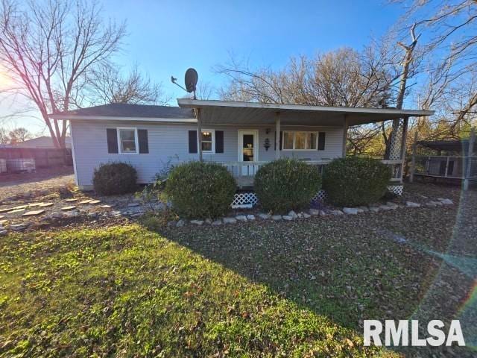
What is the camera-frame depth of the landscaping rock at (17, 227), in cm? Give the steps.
Edge pixels: (9, 228), (27, 226)
True size parallel to the image plane ~ 38.3 cm
Apparent size = sqrt((27 - 9)**2 + (228 - 226)**2) = 18 px
Focal length ~ 200 px
Depth = focal length * true size / apparent size = 200 * 38.3 / 18 = 425.6 cm
